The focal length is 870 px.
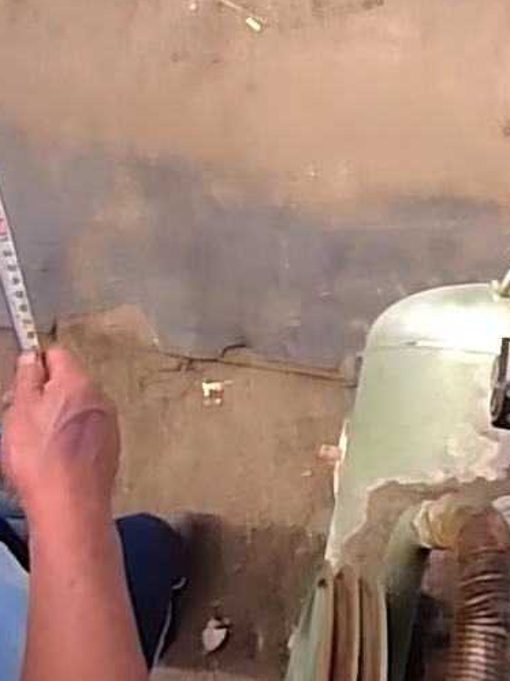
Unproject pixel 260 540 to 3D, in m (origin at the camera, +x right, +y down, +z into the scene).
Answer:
(0.009, 0.322, 1.443)

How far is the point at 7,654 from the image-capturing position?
0.57m

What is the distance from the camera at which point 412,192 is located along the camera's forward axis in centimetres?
156.4

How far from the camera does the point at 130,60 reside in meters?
1.57

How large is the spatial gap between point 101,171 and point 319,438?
0.61m

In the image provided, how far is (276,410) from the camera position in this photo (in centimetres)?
146.9

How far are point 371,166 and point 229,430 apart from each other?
21.28 inches

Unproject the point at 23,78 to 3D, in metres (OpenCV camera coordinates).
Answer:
(-0.423, -0.478, 1.559)

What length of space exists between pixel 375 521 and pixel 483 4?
107.1 centimetres

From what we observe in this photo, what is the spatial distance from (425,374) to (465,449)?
10.2cm

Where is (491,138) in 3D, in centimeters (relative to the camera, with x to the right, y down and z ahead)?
(43.8, -37.2, 157.4)

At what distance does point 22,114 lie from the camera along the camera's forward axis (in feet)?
5.09

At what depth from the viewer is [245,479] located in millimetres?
1465

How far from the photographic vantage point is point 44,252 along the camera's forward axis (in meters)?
1.52

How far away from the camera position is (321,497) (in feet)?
4.77

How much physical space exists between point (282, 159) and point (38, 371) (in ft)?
3.35

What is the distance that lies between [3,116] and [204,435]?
677 millimetres

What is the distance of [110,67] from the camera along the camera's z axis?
1569mm
